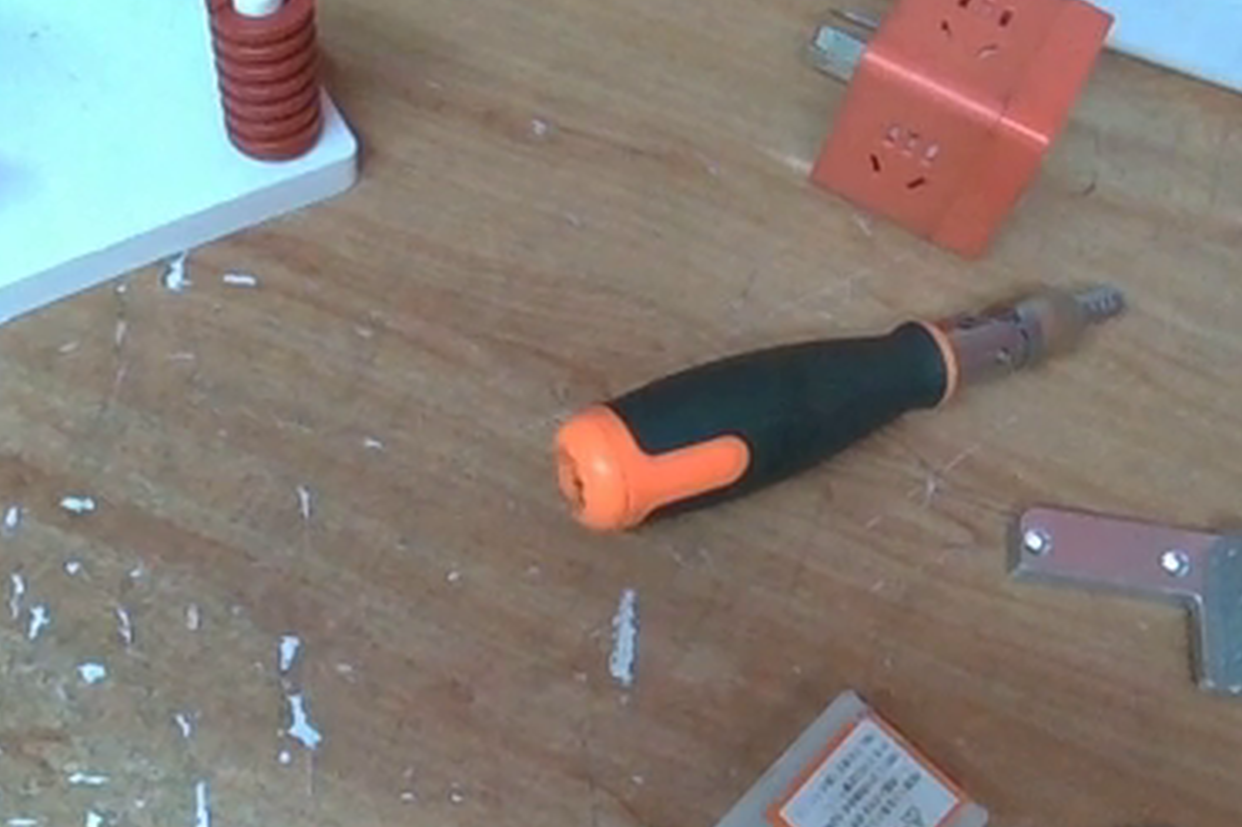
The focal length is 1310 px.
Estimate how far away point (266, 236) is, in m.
0.40
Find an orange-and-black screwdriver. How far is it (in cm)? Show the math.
Location: (701, 436)
Opposite edges: (824, 338), (858, 440)
Span in the image = √((858 - 824)² + (440 - 338)²) = 108 px
Actual span ≈ 3.0 cm
Distance from the camera = focal length · actual span / span in the image = 1310 · 3.0 / 108 = 36.4 cm
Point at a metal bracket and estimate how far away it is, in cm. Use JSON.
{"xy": [1223, 577], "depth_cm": 36.3}
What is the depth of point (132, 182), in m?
0.39
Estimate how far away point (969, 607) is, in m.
0.37
